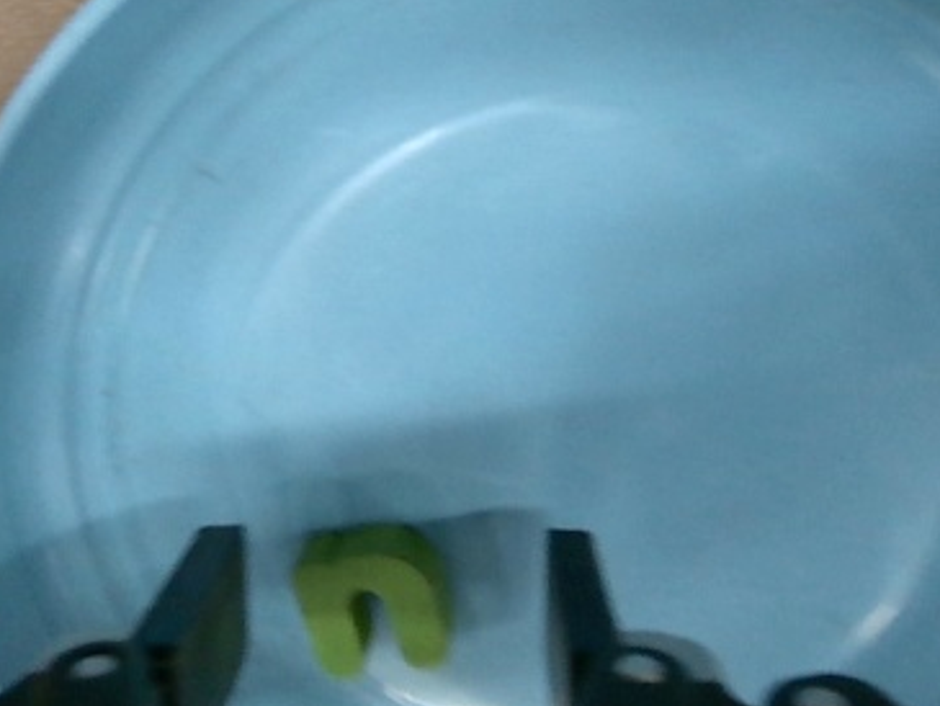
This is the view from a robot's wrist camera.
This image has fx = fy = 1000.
Q1. Sideways distance, fingertips to the blue plate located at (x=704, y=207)? Give it in inches. Digits only. Use signs: + is right.
A1. 1.9

Q2. How far ahead of your fingertips is the lime hook-shaped letter, counting only the way the gripper faces? Give it in inches. Digits only.
A2. 0.2

